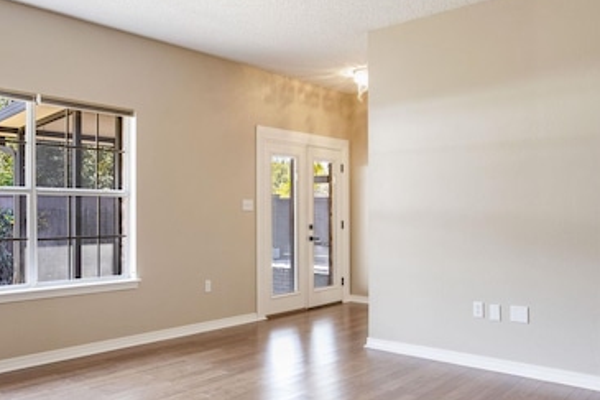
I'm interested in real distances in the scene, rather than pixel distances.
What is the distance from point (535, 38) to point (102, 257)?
12.6 feet

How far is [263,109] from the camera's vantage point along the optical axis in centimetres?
629

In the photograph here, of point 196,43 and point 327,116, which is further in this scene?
point 327,116

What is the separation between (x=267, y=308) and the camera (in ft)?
20.4

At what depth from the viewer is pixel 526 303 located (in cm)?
428

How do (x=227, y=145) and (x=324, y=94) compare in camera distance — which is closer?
(x=227, y=145)

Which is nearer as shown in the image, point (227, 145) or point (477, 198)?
point (477, 198)

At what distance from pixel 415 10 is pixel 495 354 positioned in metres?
2.77

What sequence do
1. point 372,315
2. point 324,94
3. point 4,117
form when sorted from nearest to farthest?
point 4,117
point 372,315
point 324,94

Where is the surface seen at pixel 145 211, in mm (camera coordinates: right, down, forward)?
(-1437, 106, 4927)

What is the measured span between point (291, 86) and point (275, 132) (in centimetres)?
68

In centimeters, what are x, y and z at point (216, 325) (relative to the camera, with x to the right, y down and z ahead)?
(-88, 130, 558)

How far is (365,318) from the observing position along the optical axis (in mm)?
6364

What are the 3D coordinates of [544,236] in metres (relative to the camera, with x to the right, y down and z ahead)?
(1.73, 0.27, 4.24)

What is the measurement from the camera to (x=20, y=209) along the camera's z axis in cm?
409

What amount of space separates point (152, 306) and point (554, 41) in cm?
386

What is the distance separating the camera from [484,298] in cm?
447

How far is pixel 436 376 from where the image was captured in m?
4.15

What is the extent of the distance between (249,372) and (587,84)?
311 cm

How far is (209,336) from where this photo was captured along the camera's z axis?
17.2ft

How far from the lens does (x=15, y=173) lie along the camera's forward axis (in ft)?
13.4

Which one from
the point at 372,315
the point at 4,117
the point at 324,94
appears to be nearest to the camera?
the point at 4,117

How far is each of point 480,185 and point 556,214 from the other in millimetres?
570
